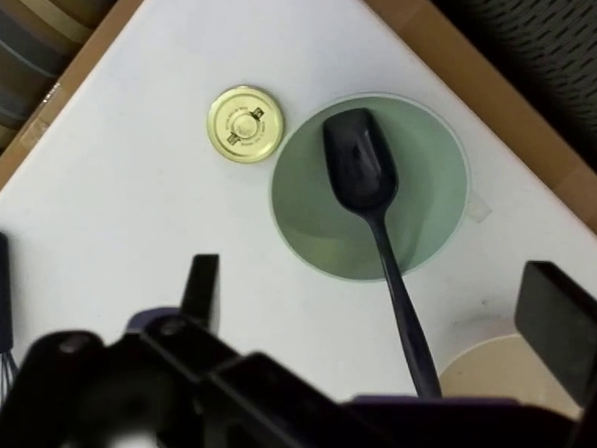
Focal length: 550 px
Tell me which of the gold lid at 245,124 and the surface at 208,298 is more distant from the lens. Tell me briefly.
The gold lid at 245,124, I'd say.
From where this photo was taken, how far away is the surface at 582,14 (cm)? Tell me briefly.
49.2 centimeters from the camera.
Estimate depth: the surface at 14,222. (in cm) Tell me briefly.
Estimated at 52.4 centimeters.
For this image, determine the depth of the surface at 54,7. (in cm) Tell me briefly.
I'd say 51.0 centimeters.
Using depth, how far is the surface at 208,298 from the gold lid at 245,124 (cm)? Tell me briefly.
Just about 36.1 centimeters.
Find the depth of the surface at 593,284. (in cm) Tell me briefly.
The surface at 593,284 sits about 52.4 centimeters away.
